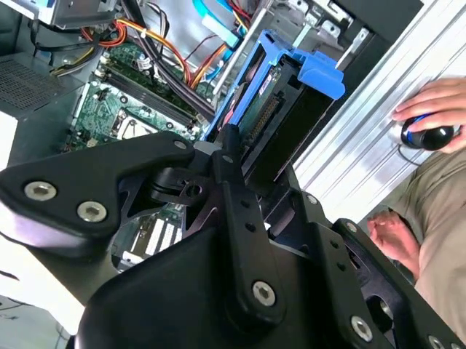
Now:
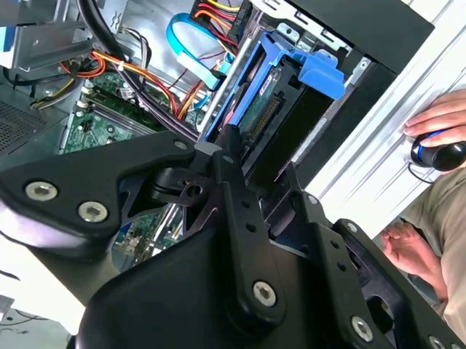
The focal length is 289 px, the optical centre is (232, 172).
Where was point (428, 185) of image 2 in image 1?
[416, 167]
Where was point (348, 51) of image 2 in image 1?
[349, 23]
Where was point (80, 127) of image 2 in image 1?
[95, 96]
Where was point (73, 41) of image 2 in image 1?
[98, 10]
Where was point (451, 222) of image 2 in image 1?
[436, 212]
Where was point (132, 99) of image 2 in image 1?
[147, 70]
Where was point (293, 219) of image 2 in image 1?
on the gripper
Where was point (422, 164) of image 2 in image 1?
[411, 146]
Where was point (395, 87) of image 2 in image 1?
[388, 74]
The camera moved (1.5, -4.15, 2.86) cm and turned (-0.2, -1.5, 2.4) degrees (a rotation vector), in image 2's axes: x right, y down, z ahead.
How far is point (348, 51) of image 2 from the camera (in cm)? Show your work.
Same point in image 1: (349, 23)
Lens distortion: small
Without the rotation = (349, 23) rotated by (0.2, 1.5, -2.4) degrees = (352, 15)
Shift in y = 15 − 51 = -36 px
Pixels from centre = 15 − 172 = -157 px
Depth = (focal length × move down − pixels from centre × move ahead) ÷ shift = (289 × (-4.15) − (-157) × 2.86) ÷ (-36) = (-1199.35 − (-449.02)) ÷ (-36) = -750.33 ÷ (-36) = 20.8 cm
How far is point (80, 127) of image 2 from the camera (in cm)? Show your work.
Same point in image 1: (95, 96)
Lens distortion: small
Without the rotation = (95, 96) rotated by (0.2, 1.5, -2.4) degrees = (101, 101)
Shift in y = 101 − 127 = -26 px
Pixels from centre = 101 − 172 = -71 px
Depth = (focal length × move down − pixels from centre × move ahead) ÷ shift = (289 × (-4.15) − (-71) × 2.86) ÷ (-26) = (-1199.35 − (-203.06)) ÷ (-26) = -996.29 ÷ (-26) = 38.3 cm
